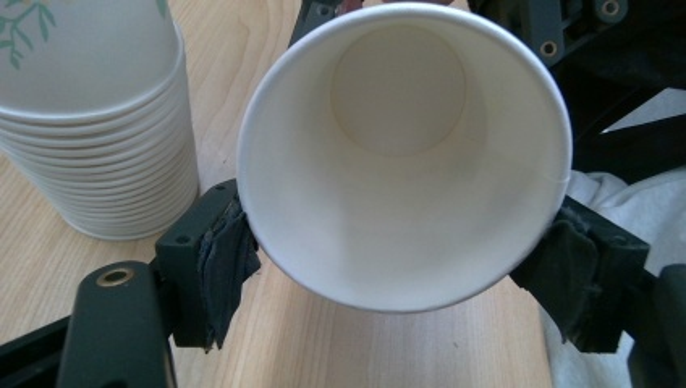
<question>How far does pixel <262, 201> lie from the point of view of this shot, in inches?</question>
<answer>3.2</answer>
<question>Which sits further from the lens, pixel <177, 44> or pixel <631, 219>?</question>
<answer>pixel <631, 219></answer>
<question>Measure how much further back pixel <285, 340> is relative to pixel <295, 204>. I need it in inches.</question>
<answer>3.5</answer>
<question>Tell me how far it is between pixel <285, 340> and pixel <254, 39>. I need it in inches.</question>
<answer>9.2</answer>
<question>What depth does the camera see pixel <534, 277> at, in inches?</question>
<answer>3.2</answer>
